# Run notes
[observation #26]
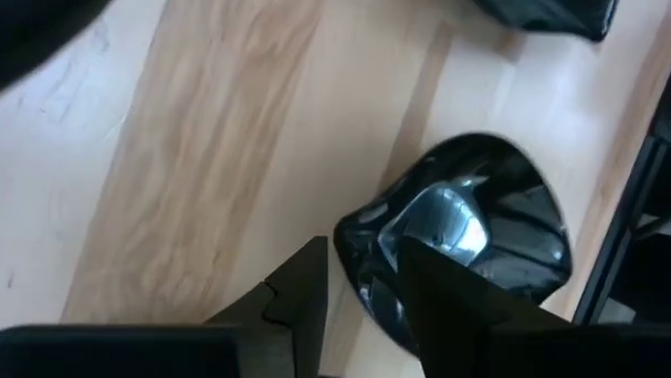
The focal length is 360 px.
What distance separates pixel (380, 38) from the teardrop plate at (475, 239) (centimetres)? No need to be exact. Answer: 8 cm.
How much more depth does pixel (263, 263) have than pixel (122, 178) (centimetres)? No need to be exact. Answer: 2 cm.
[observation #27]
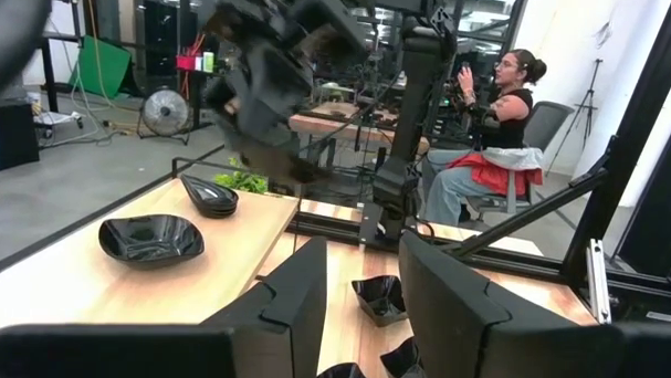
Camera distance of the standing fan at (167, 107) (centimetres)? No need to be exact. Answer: 378 cm.
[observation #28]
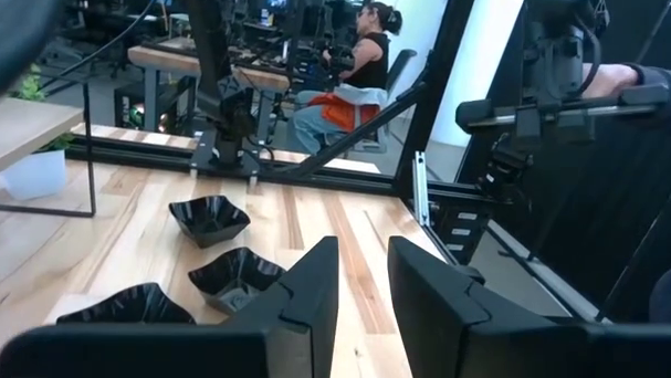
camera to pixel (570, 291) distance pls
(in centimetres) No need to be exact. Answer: 225 cm.
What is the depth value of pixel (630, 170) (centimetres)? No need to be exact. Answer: 199 cm.
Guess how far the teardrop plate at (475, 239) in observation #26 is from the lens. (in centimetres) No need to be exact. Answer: 13 cm.
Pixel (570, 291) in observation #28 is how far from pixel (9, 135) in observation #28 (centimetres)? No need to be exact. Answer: 272 cm.
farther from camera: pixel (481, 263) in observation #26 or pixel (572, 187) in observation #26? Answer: Pixel (572, 187) in observation #26.
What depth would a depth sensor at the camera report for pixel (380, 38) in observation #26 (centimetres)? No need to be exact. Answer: 13 cm.
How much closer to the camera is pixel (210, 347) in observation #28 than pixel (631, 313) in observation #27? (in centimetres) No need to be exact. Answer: 66 cm.
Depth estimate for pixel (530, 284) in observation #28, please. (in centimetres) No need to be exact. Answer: 230 cm.
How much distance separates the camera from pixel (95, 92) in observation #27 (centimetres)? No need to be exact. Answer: 408 cm.
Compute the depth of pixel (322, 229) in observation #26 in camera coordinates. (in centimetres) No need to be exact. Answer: 14 cm.
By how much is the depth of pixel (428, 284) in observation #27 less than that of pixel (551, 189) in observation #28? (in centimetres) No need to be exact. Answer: 237 cm.
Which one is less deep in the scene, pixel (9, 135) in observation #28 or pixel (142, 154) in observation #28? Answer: Pixel (9, 135) in observation #28.
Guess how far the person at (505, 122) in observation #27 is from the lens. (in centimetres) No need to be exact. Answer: 190 cm.
